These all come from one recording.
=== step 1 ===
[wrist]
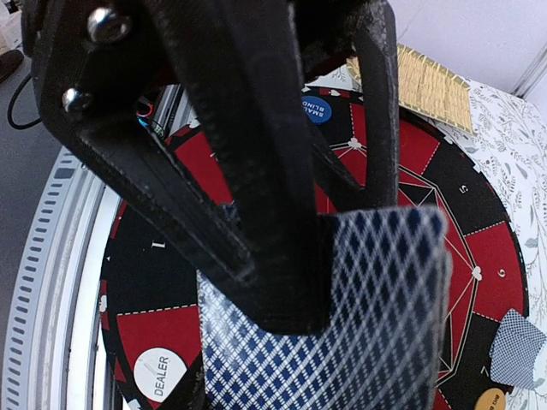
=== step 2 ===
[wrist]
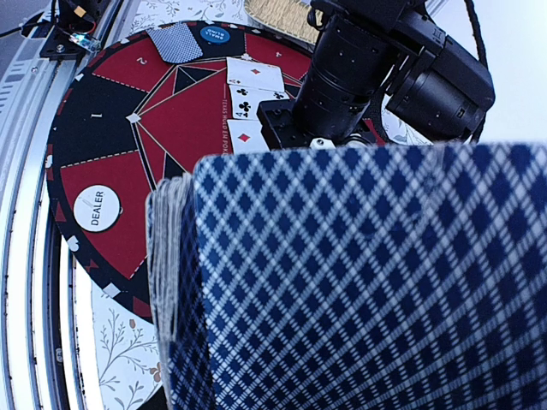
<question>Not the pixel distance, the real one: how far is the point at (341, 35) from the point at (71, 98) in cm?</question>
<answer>30.8</answer>
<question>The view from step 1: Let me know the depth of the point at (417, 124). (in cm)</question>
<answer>35.7</answer>
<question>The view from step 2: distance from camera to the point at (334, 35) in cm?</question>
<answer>16.8</answer>
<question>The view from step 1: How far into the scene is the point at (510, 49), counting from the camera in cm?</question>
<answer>41.5</answer>
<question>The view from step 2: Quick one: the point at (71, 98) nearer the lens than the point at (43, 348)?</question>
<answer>No.</answer>
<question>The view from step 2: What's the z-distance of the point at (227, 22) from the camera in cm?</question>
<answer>43.4</answer>
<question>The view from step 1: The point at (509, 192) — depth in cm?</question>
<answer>32.4</answer>
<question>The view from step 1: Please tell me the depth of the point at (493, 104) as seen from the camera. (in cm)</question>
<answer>42.2</answer>
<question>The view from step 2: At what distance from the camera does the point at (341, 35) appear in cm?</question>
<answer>16.4</answer>
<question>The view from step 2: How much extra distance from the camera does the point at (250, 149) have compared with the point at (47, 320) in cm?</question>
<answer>14.2</answer>
